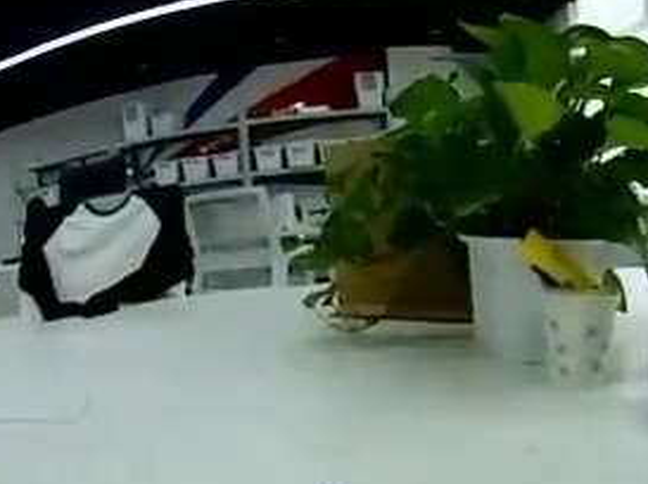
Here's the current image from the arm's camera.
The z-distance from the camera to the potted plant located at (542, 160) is 41.9 cm.
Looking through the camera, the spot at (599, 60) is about 35.7 cm away.
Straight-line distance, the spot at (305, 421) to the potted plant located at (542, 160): 30.8 cm.
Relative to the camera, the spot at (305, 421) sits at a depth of 38.2 cm.
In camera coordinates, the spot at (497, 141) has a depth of 42.7 cm.
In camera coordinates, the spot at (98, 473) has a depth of 31.3 cm.
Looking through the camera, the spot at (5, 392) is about 50.5 cm away.
